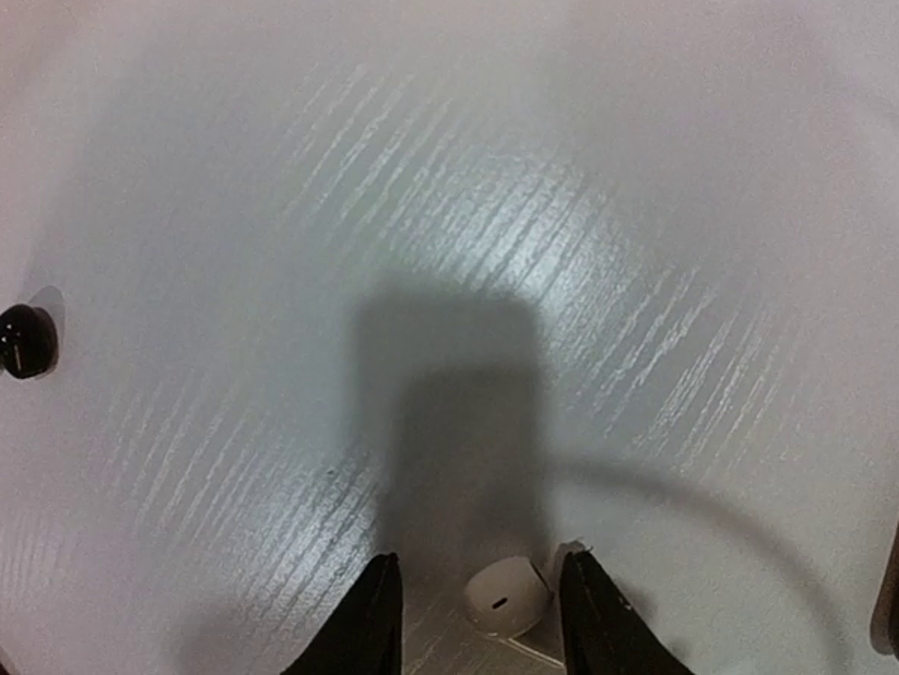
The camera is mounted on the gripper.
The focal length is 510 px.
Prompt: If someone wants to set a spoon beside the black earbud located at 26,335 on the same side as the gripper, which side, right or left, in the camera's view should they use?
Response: right

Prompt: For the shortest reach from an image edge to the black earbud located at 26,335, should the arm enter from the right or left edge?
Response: left

